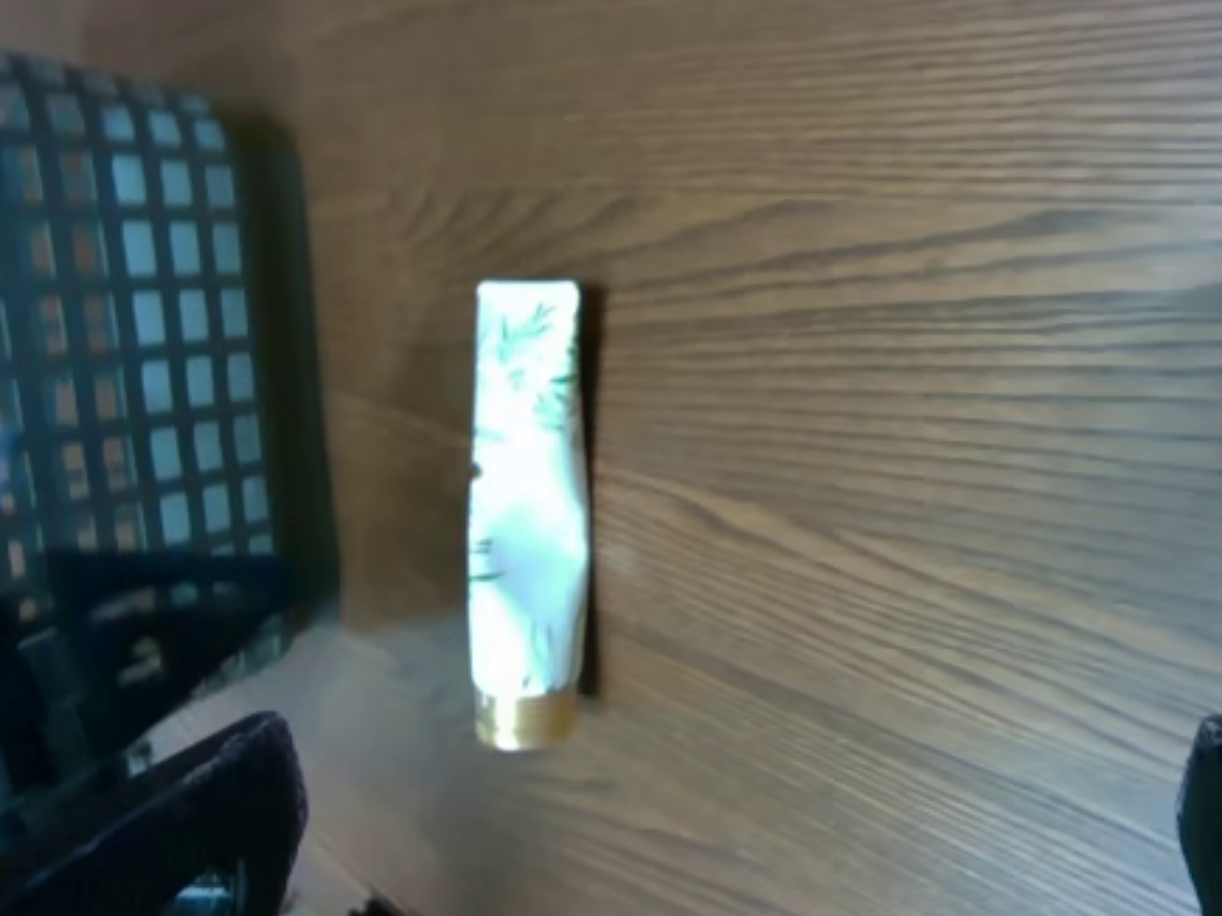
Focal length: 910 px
### Can you estimate how wide the white Pantene tube actually is? Give it in mm. Number only.
51

### Whats the length of the white Pantene tube
Give it in mm. Number only.
211

### What is the distance between the camera and the gold cap? Give it in mm. Number only.
413

